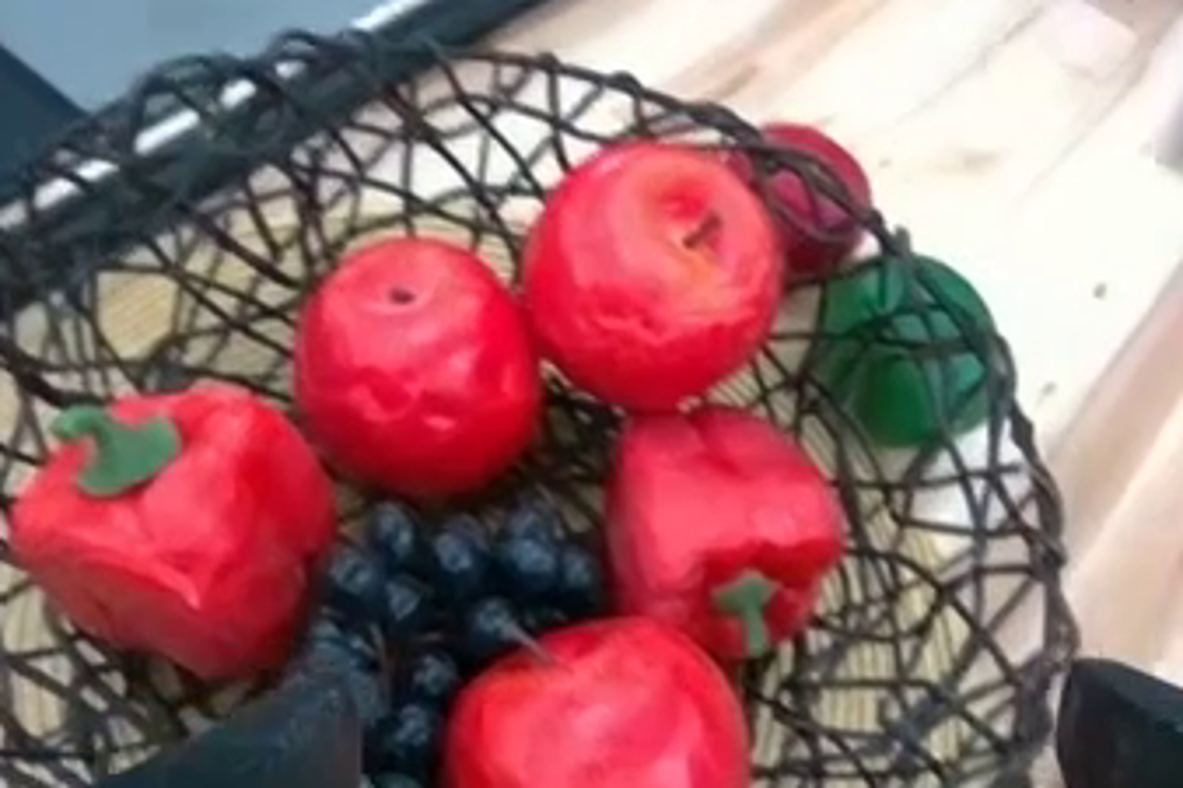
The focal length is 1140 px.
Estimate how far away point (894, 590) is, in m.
0.36
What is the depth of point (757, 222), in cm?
34.3
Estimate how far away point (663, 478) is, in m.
0.34
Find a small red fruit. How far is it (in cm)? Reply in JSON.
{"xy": [411, 355], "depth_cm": 33.8}
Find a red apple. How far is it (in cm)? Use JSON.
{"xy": [652, 250], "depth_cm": 33.0}
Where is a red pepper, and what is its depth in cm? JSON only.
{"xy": [169, 513], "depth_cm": 28.3}
